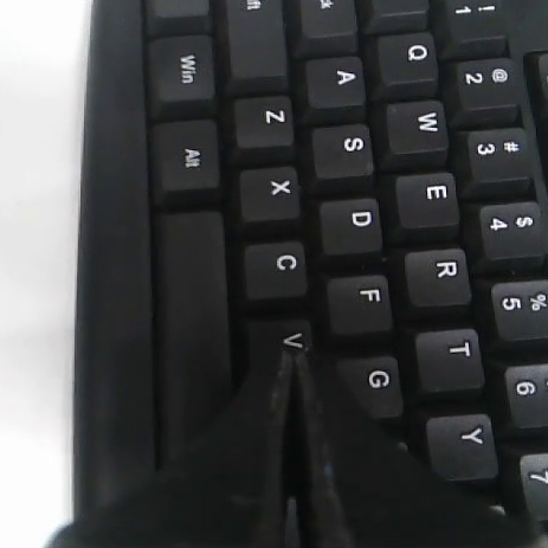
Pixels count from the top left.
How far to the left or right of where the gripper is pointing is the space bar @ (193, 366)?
Should be 2.2 centimetres to the left.

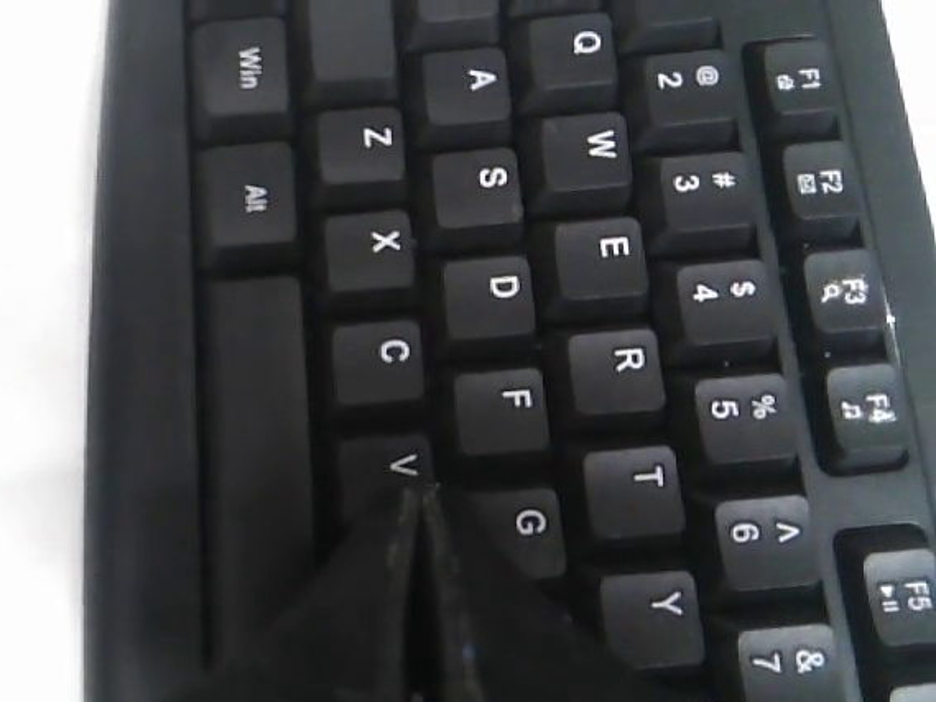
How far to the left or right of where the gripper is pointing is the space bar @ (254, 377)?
Should be 2.6 centimetres to the left.

